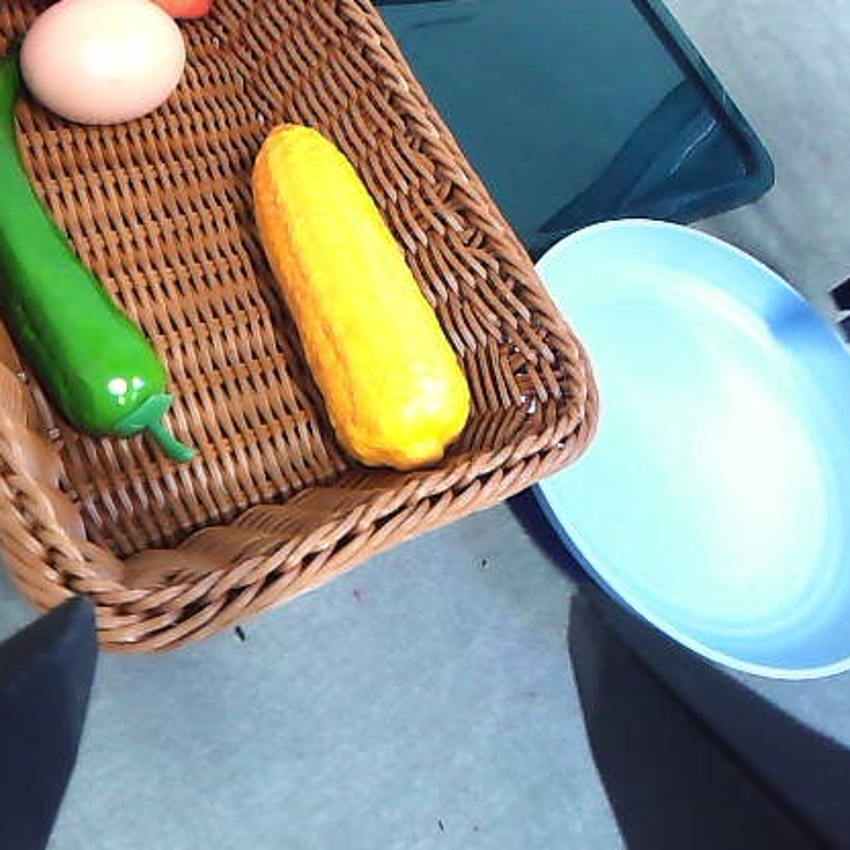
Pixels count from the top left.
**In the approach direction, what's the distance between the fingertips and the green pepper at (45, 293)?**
That'd be 6.5 inches.

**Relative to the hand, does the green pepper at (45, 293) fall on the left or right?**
Left, I think.

